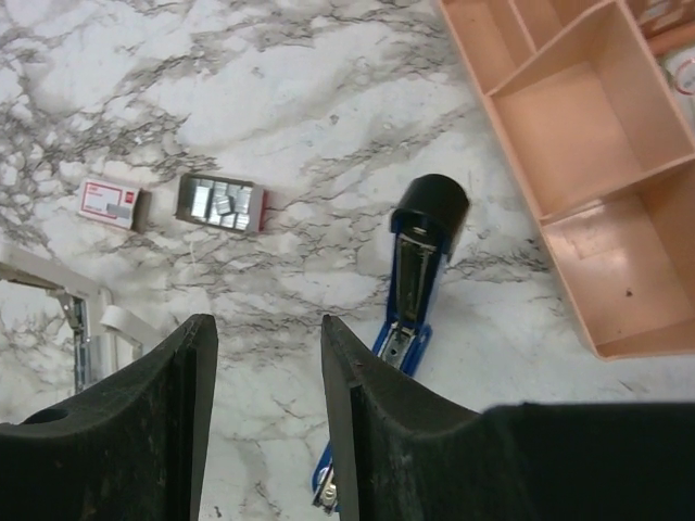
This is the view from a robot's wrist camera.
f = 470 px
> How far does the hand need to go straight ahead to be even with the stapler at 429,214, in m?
About 0.051 m
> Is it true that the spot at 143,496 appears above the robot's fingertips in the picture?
No
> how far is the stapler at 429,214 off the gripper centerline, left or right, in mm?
Right: 62 mm
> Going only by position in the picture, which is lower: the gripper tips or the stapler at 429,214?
The gripper tips
